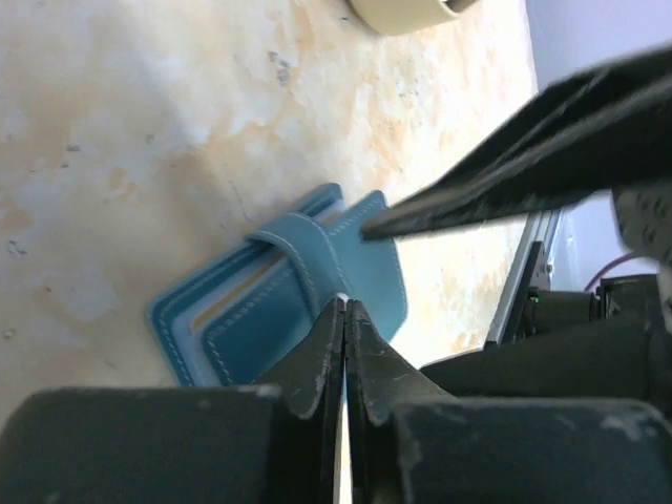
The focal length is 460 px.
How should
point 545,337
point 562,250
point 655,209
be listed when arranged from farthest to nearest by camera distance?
point 562,250, point 545,337, point 655,209

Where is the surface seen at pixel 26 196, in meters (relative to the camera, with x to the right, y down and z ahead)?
(-0.072, -0.013, 0.106)

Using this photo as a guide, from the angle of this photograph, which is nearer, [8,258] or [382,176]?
[8,258]

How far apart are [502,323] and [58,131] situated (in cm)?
38.2

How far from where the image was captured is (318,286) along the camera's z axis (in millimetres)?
151

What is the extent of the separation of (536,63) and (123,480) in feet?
2.269

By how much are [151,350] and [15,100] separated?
7.2 cm

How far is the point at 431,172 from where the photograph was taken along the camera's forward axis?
0.292 meters

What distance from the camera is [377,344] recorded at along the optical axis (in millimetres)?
103

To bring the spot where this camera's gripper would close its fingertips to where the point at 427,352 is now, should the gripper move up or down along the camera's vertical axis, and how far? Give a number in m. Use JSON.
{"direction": "down", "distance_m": 0.044}

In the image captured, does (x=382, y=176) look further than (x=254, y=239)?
Yes

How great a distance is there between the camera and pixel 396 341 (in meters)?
0.251

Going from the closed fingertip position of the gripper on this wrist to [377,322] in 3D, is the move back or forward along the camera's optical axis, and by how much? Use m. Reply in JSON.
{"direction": "forward", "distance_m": 0.037}

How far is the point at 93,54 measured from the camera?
119mm

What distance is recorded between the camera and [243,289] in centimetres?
13.5

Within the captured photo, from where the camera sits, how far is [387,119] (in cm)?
24.5

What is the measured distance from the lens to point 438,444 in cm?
3.1

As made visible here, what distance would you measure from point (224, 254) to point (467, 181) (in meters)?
0.080

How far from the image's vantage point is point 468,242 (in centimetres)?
34.9

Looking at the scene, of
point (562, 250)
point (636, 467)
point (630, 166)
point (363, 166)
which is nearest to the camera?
point (636, 467)

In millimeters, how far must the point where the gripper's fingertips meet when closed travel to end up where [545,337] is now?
69

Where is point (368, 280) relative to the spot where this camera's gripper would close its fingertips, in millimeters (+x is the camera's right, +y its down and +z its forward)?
(10, -8, 31)

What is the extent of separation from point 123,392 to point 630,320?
0.530 ft

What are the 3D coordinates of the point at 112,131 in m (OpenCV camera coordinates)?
(-0.060, -0.032, 0.123)

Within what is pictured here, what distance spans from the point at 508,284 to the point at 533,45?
0.351 m

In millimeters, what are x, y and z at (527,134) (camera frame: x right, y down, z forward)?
(54, -33, 125)

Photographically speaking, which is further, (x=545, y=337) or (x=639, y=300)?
(x=639, y=300)
